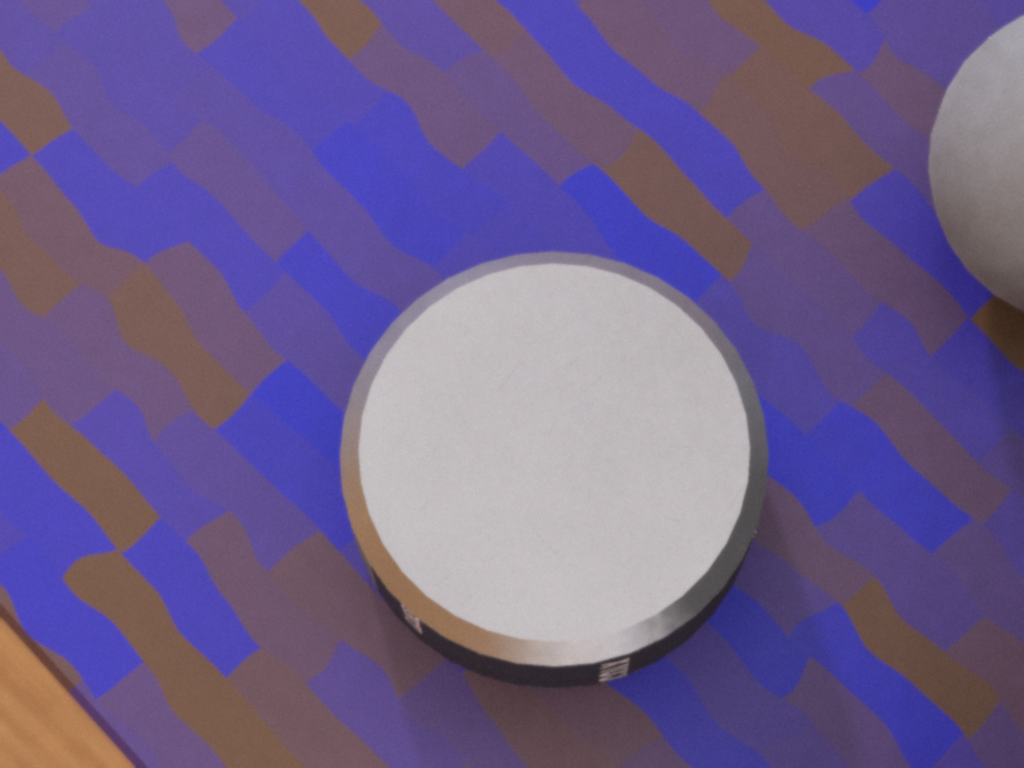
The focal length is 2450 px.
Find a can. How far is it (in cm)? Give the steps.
Pixel: (554, 468)
Edges: (501, 258), (612, 679)
Apparent size = sqrt((612 - 501)^2 + (679 - 258)^2) = 435 px
Physical size: about 8.7 cm
Distance = focal length * physical size / apparent size = 2450 * 8.7 / 435 = 49.0 cm
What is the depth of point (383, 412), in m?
0.484
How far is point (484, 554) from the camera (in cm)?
47.5
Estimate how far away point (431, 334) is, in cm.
48.8
